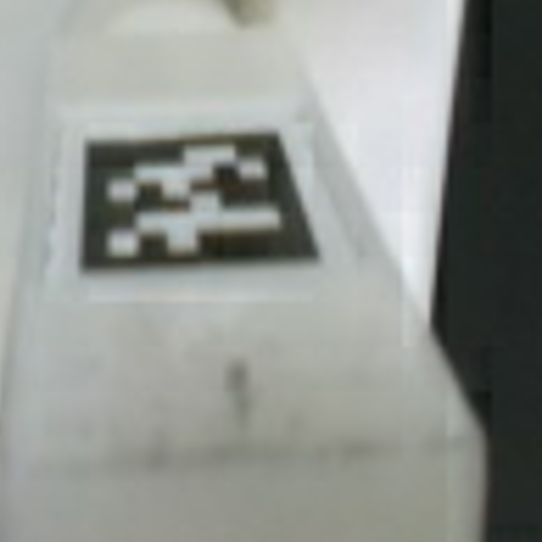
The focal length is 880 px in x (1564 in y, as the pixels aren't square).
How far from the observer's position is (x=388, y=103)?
0.401ft

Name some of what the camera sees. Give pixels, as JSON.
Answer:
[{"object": "white leg block", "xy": [192, 382]}]

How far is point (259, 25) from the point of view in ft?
0.41

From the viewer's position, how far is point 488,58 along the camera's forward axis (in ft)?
0.50

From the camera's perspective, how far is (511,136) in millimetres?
157

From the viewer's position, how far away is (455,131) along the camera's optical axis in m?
0.15

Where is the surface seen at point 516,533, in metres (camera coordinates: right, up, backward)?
(0.044, -0.026, -0.171)

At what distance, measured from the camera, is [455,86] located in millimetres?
153

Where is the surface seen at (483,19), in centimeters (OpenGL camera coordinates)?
(3.5, 2.4, -15.2)

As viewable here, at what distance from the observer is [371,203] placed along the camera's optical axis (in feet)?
0.41

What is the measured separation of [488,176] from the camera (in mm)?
157
